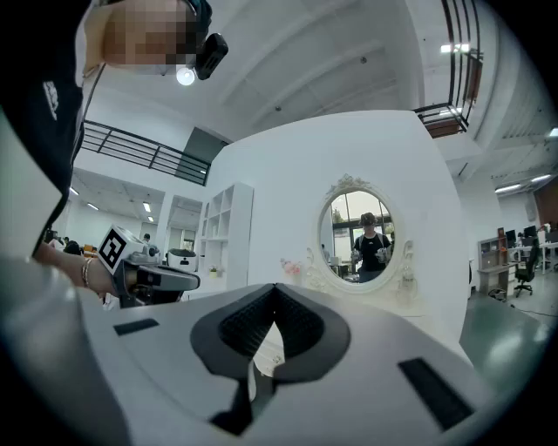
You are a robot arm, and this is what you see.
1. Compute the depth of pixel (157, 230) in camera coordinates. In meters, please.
I'd estimate 2.307 m.
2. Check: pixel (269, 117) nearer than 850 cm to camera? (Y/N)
Y
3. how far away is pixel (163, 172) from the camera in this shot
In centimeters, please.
I'd say 266.9 cm.
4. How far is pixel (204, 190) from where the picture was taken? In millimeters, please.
Its depth is about 3285 mm.
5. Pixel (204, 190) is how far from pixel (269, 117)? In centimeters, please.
Just about 336.6 cm.
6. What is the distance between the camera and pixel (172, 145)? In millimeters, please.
It's about 2968 mm away.
